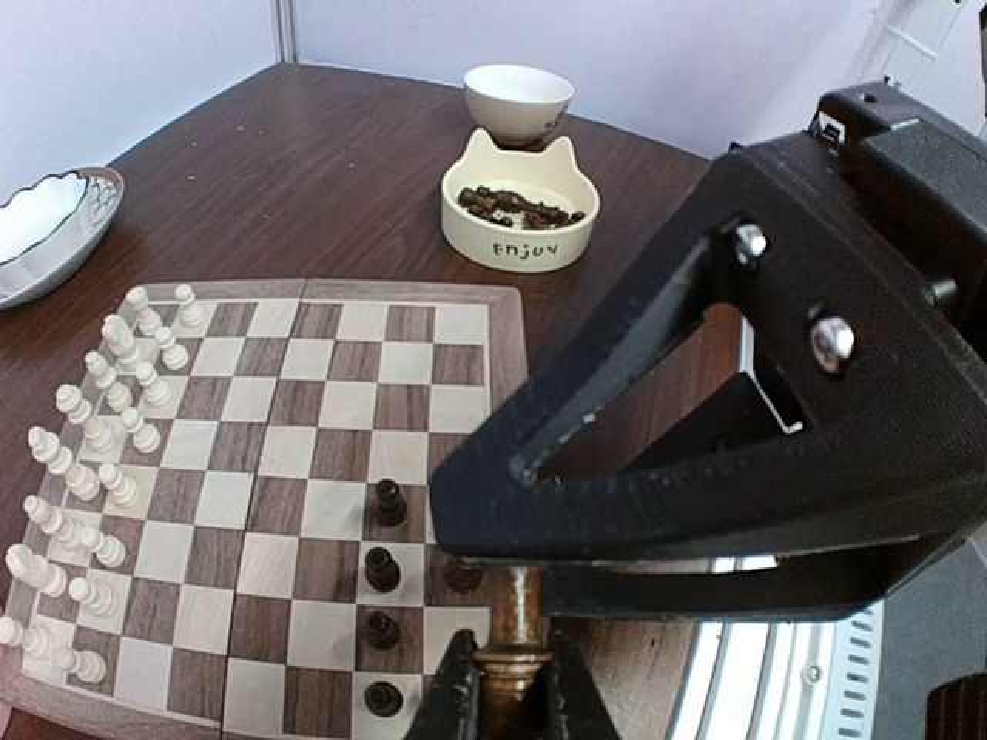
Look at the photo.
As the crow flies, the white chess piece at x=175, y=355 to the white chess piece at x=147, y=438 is 5.7 cm.
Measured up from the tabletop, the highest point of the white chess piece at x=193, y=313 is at 5.1 cm.
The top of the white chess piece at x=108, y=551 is 5.0 cm above the tabletop.
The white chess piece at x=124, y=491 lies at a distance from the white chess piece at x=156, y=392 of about 6.3 cm.
